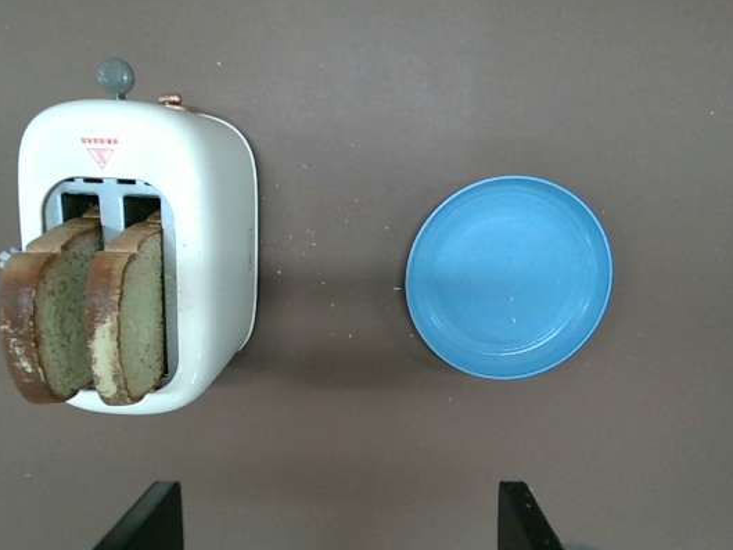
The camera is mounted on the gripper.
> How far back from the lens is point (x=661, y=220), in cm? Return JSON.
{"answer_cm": 52.1}
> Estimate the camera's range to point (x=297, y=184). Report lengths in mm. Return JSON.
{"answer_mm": 516}
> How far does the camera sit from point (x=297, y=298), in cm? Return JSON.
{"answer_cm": 53.8}
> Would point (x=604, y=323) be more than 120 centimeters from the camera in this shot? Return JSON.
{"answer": false}
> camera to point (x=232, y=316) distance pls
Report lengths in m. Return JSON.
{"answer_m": 0.438}
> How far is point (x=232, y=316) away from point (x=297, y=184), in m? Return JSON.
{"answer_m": 0.149}
